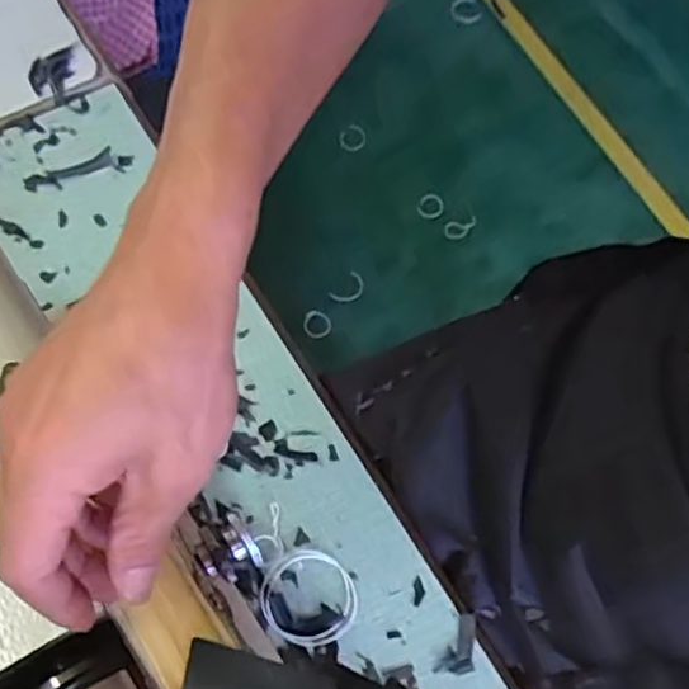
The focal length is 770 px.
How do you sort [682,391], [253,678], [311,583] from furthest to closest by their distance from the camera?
1. [311,583]
2. [682,391]
3. [253,678]

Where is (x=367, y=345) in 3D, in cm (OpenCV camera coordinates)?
(4.3, 0.9, 158.9)

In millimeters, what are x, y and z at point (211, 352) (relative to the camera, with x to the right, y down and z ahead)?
(-43, 3, 247)

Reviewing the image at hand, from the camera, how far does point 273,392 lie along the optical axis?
516mm

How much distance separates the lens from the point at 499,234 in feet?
5.63

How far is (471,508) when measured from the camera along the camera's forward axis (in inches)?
19.36

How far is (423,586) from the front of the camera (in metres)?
0.46

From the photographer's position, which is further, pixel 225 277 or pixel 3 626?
pixel 3 626

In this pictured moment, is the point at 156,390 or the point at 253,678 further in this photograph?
the point at 253,678

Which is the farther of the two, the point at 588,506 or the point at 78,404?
the point at 588,506

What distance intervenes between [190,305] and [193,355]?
0.052 ft

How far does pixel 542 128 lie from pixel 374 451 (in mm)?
1412

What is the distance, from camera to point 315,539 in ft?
1.54

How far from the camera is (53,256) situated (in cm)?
56.6

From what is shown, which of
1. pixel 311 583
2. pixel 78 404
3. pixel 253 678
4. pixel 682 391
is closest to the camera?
pixel 78 404

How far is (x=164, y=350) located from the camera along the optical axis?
0.24 m

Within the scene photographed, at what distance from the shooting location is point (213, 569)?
407 millimetres

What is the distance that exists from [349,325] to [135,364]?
53.43 inches

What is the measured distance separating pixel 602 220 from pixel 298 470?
146.3 cm

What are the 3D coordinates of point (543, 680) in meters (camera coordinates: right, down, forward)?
(0.119, 0.199, 0.440)

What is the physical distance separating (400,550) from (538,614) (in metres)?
0.09

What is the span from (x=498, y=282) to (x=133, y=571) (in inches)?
58.42

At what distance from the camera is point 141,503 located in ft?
0.85
